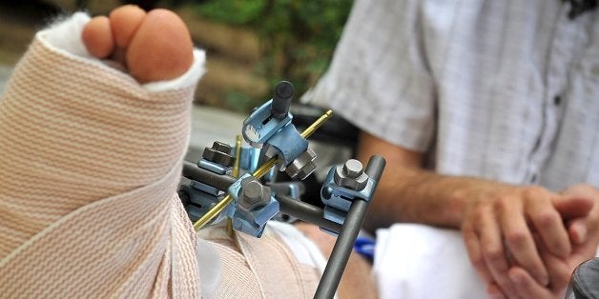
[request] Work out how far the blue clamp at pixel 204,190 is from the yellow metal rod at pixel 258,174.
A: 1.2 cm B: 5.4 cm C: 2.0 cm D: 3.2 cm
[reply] B: 5.4 cm
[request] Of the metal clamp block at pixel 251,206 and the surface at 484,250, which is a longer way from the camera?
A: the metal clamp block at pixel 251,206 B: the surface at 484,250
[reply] B: the surface at 484,250
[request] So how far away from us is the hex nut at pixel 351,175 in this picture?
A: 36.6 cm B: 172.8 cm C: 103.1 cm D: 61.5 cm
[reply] D: 61.5 cm
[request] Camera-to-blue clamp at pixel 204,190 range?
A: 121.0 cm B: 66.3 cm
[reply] B: 66.3 cm
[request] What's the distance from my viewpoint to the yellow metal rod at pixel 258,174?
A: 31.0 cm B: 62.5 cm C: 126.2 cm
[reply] B: 62.5 cm
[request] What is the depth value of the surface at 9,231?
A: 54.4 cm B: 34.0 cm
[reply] A: 54.4 cm
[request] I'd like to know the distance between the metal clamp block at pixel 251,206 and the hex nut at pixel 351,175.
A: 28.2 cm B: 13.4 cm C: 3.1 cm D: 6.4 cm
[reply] D: 6.4 cm
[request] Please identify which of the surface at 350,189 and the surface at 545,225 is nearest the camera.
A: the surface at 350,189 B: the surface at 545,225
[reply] A: the surface at 350,189
